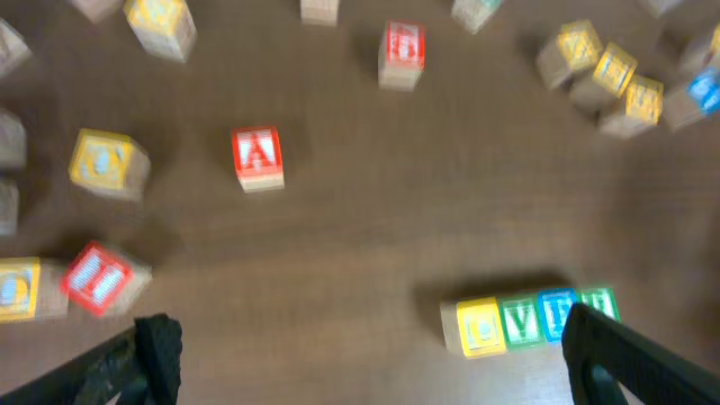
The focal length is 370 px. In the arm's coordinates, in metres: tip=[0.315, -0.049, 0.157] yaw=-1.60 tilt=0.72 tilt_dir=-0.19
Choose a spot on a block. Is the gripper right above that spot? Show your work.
Block: pixel (110, 162)
Going straight down, the gripper lands at: (324, 310)
Error right in the picture ~ -0.138 m
Error up in the picture ~ 0.088 m
Picture right, in the arm's axes = (cos(yaw), sin(yaw)) = (cos(-1.60), sin(-1.60)) = (-0.029, -1.000)
Picture up, in the arm's axes = (-sin(yaw), cos(yaw)) = (1.000, -0.029)
Move = error right * picture right + error up * picture up = -0.138 * (-0.029, -1.000) + 0.088 * (1.000, -0.029) = (0.092, 0.135) m
Target = tip + move = (0.315, -0.049) + (0.092, 0.135) = (0.407, 0.086) m
Length of the move = sqrt(0.092**2 + 0.135**2) = 0.163 m
Lined up (within 0.02 m)? 0.163 >= 0.02, so no
